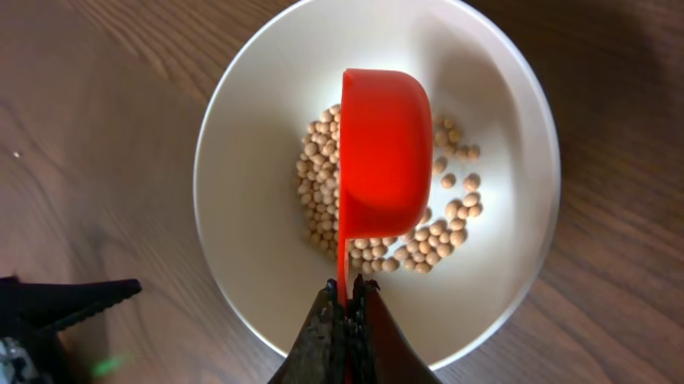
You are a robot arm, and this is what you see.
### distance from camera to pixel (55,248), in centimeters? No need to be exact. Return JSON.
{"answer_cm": 46}

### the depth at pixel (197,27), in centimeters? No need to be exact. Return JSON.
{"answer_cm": 34}

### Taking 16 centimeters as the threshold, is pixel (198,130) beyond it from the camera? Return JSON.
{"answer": true}

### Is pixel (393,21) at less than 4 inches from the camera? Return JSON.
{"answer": false}

